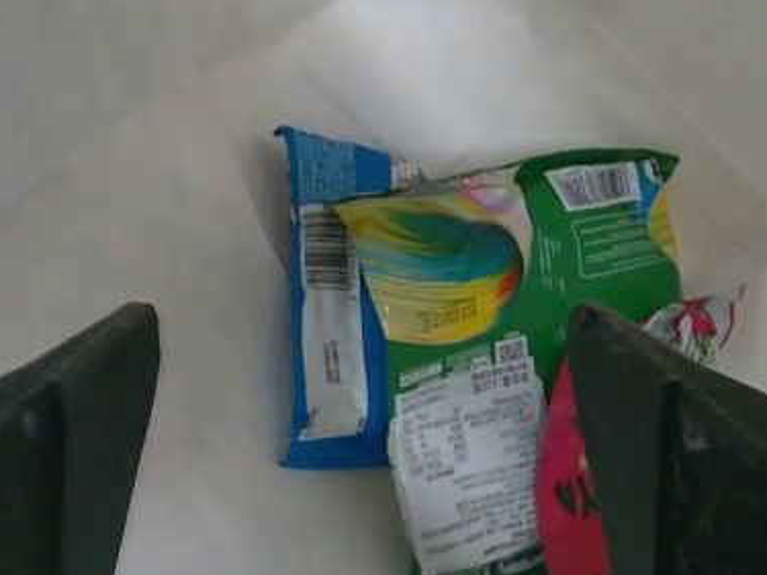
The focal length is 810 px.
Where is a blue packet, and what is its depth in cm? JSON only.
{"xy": [340, 348], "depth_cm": 27.5}
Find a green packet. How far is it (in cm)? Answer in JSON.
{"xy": [481, 260], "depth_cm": 27.9}
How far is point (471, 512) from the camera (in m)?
0.27
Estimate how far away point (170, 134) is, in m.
0.31
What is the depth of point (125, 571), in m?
0.26
